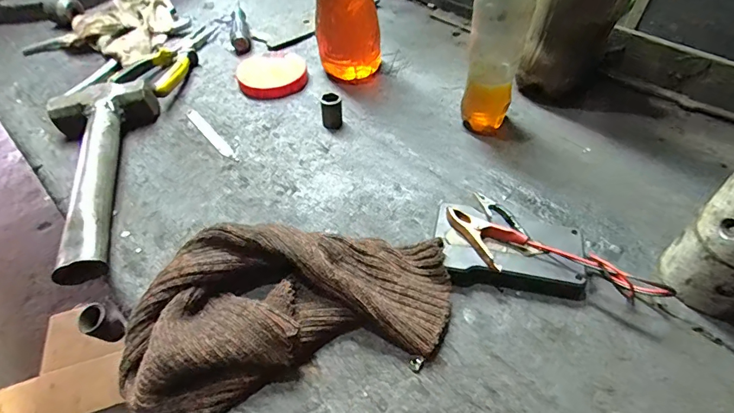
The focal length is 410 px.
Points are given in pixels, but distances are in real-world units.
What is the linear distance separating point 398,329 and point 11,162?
7.386 ft

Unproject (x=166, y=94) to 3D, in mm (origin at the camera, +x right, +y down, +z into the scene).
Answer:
(-255, -142, 526)

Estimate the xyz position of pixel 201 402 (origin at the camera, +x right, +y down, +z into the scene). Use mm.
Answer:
(-109, 129, 273)

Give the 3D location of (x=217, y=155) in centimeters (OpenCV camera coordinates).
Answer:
(-16.7, -5.7, 46.1)

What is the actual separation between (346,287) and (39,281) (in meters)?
1.545

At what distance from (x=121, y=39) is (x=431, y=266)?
1.924 ft

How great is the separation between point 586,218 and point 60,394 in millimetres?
1384

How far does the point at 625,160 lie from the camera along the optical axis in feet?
1.399

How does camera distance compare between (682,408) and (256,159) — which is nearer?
(682,408)

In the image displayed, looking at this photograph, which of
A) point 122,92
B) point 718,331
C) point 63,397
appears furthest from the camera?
point 63,397

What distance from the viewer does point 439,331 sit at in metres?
0.298

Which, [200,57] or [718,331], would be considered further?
[200,57]

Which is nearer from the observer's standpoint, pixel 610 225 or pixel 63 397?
pixel 610 225

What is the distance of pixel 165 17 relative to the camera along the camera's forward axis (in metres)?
0.645

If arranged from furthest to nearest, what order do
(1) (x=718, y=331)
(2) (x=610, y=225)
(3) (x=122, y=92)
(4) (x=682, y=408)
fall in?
(3) (x=122, y=92) → (2) (x=610, y=225) → (1) (x=718, y=331) → (4) (x=682, y=408)

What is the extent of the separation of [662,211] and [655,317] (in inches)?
4.76

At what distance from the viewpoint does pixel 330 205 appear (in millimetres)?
402

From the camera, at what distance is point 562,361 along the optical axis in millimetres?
292

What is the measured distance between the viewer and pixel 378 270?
1.069 feet

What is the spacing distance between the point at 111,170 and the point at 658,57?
0.625 m

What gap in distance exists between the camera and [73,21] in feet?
2.030

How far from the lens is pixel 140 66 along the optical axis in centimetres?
55.5

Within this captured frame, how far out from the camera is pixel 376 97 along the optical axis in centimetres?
51.9
